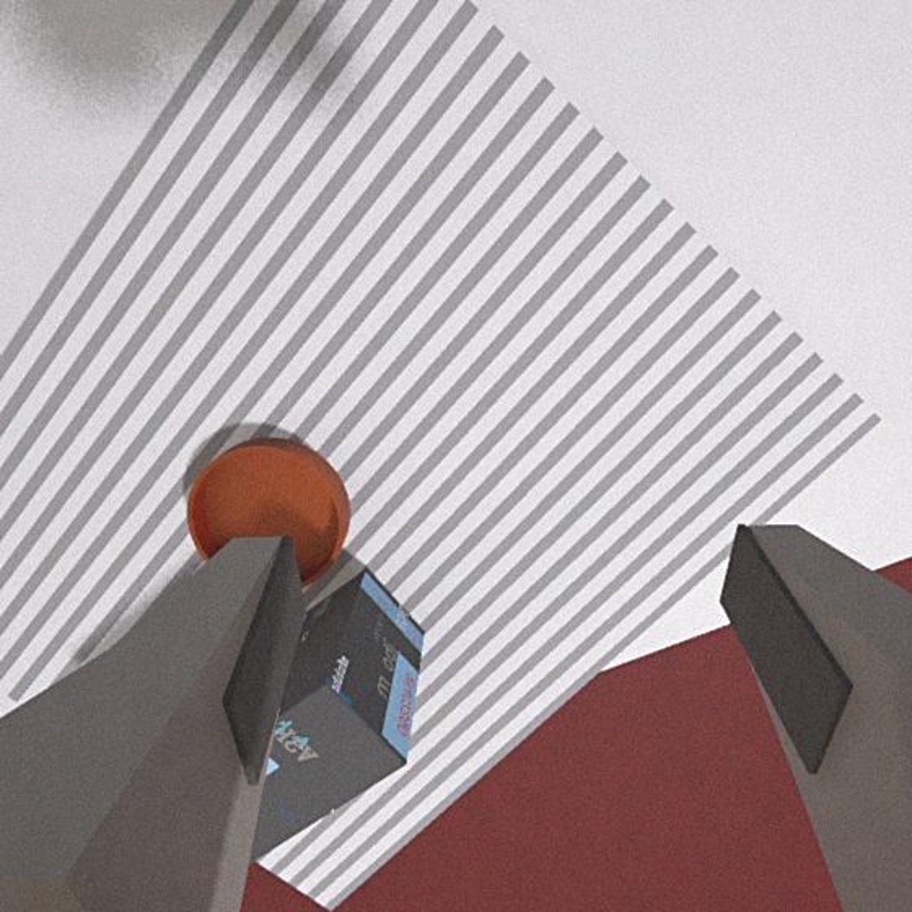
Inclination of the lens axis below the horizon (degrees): 73
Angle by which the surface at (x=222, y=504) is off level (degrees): 0
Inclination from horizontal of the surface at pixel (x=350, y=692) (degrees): 89
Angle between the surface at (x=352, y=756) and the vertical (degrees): 90
